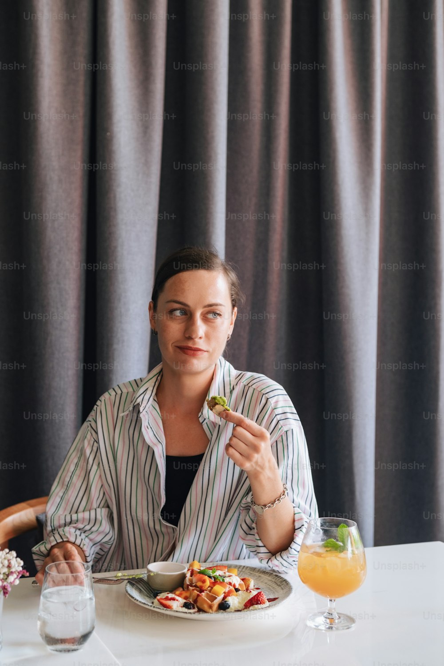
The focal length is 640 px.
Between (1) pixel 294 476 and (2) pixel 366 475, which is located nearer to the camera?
(1) pixel 294 476

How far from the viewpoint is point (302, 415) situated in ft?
7.63

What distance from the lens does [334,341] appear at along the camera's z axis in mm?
2211

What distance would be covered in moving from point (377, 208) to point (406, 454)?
0.92 metres

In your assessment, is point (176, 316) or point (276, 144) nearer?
point (176, 316)

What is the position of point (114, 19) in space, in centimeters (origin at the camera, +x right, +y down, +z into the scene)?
(-33, -95, 193)

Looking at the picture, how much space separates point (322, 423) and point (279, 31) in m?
1.37

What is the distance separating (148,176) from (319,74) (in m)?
0.71

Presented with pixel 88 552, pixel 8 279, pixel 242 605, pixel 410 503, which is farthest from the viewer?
pixel 410 503

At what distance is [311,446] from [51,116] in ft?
4.64

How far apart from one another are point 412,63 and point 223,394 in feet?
5.26

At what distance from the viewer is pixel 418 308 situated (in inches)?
93.4

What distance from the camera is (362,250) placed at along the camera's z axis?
7.34 ft

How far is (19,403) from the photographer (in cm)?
205

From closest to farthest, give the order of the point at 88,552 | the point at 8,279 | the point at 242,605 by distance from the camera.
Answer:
1. the point at 242,605
2. the point at 88,552
3. the point at 8,279

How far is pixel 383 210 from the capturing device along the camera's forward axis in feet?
7.86

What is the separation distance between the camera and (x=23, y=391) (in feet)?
6.67

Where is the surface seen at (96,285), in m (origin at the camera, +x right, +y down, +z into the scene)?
(-0.41, -0.16, 2.08)

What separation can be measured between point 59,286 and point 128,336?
263 mm

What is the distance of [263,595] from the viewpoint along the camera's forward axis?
102 cm

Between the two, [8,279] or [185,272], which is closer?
[185,272]

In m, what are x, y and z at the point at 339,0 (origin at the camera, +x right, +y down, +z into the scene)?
(0.40, -1.14, 2.19)

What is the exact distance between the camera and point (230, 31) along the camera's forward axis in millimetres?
2182
